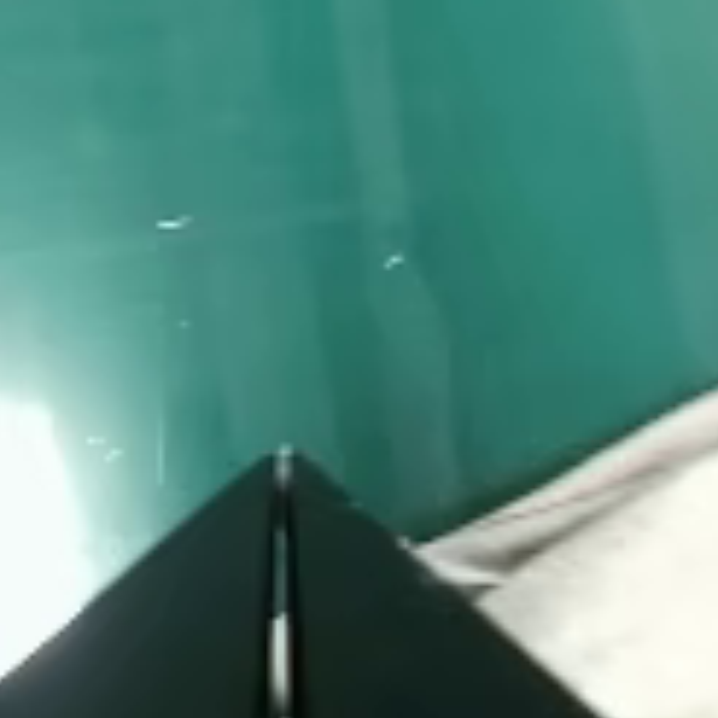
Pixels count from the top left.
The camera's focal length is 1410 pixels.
### Less than 20 centimetres between the lens and pixel (248, 411)? Return a boolean.
false

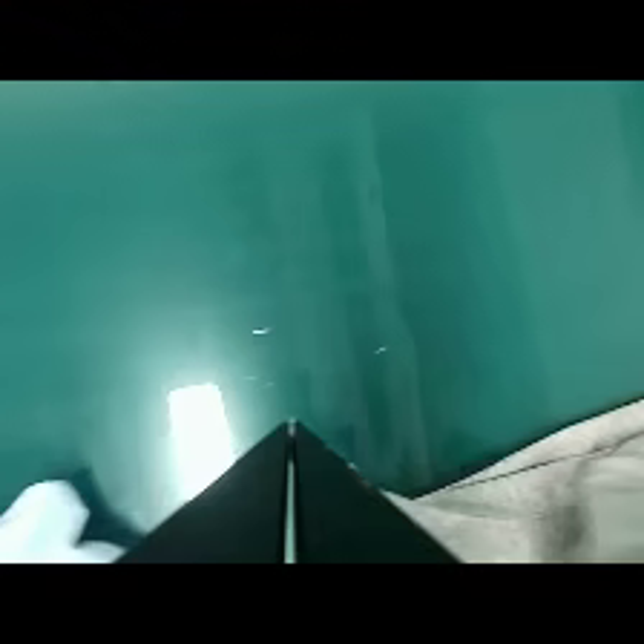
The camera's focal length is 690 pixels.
### Less than 80 centimetres between the lens and pixel (242, 340)? Return a boolean.
true

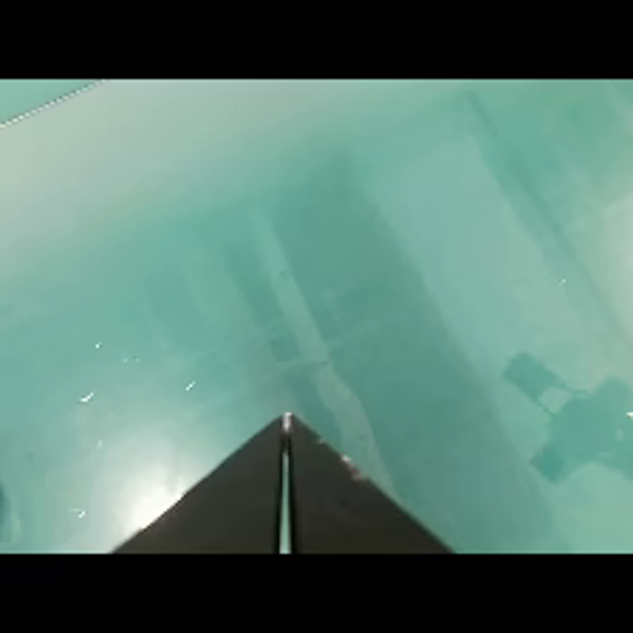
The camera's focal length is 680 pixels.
### Less than 100 centimetres between the lens and pixel (86, 272)? Return a boolean.
true

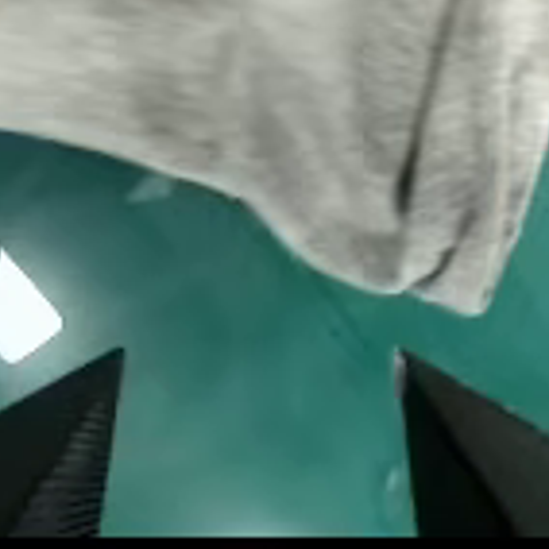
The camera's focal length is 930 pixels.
### Less than 60 centimetres between the lens and pixel (407, 230)? Return a boolean.
true

